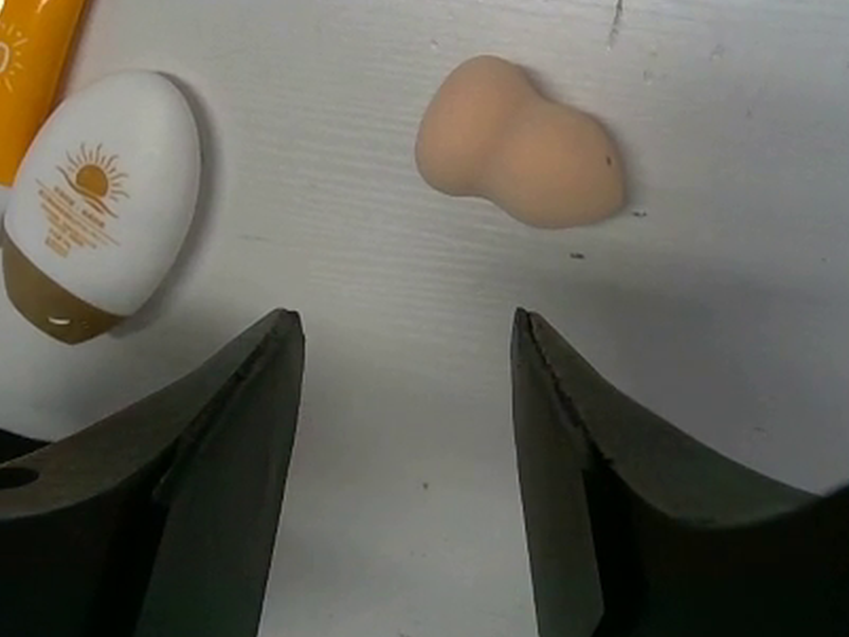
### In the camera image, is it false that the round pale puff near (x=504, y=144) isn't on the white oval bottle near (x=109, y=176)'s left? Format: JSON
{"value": "no"}

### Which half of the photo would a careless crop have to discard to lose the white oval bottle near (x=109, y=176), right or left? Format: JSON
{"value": "left"}

